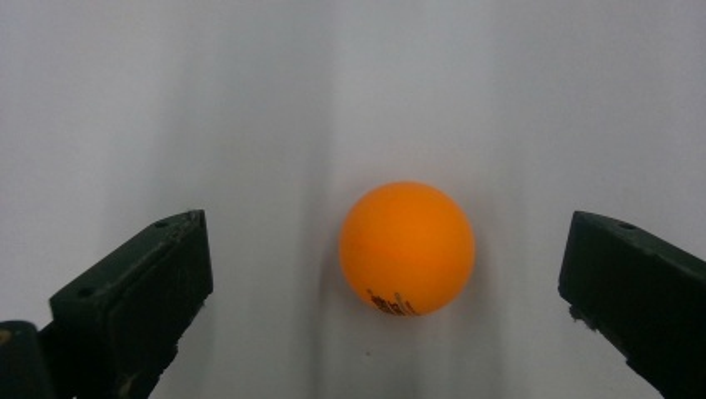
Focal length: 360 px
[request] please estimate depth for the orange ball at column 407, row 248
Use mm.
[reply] about 97 millimeters
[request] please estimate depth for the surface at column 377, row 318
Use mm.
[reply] about 132 millimeters
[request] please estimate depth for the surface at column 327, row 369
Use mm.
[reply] about 132 millimeters
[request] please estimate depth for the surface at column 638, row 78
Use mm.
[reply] about 133 millimeters
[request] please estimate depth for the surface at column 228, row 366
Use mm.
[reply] about 135 millimeters
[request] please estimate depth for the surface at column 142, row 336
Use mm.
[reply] about 57 millimeters
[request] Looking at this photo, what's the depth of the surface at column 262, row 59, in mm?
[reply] about 149 millimeters
